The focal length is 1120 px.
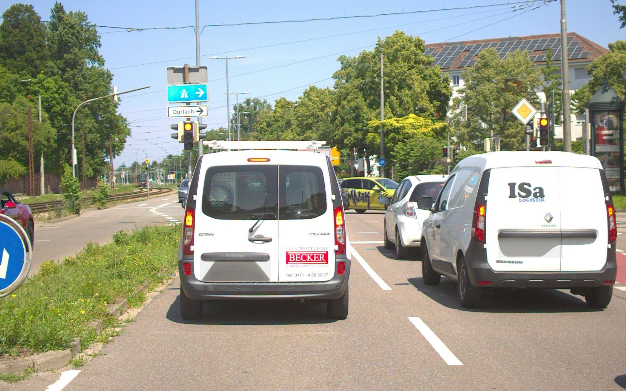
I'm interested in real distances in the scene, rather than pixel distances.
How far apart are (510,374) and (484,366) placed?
1.24ft

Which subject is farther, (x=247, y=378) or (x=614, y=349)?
(x=614, y=349)

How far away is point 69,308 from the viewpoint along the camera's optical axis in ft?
36.1

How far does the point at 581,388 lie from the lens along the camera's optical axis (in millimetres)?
7913

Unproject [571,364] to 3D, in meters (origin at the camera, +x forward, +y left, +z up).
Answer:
(9.04, -2.11, -1.39)

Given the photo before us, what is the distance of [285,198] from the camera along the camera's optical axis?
11042 mm

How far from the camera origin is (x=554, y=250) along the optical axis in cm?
1221

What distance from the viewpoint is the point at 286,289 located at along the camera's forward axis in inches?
435

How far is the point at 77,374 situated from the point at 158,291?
5630 millimetres

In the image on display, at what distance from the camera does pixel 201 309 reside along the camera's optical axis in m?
11.4

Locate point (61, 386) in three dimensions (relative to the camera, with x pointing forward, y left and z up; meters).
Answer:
(8.03, 1.79, -1.40)

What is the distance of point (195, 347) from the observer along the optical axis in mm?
9882

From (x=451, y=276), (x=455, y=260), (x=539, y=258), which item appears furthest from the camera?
(x=451, y=276)

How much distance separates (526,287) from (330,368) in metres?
3.91

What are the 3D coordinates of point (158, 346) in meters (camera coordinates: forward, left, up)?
(9.92, 1.35, -1.37)

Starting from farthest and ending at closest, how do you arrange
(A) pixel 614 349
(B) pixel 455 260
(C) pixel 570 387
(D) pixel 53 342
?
1. (B) pixel 455 260
2. (A) pixel 614 349
3. (D) pixel 53 342
4. (C) pixel 570 387

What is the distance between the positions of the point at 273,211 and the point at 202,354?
2.04m

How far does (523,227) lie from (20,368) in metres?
5.84

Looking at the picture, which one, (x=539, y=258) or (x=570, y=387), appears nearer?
(x=570, y=387)

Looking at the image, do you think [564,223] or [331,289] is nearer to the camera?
[331,289]

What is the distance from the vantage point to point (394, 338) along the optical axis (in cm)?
1033

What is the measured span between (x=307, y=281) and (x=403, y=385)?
3.13m

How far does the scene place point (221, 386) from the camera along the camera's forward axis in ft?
26.5
